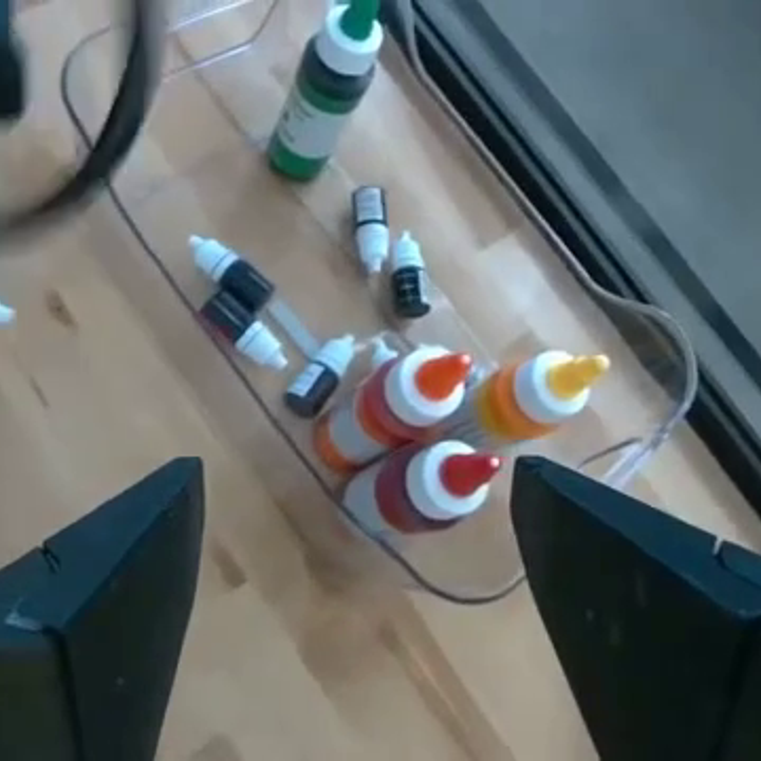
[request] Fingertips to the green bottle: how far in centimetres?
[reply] Around 28.0 cm.
